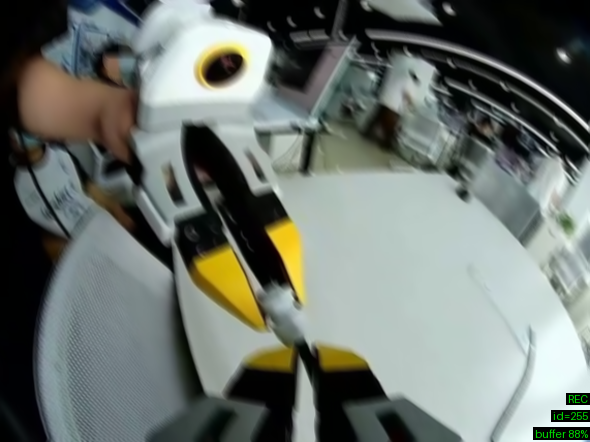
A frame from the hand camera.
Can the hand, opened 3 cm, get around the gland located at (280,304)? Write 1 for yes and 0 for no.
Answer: 1
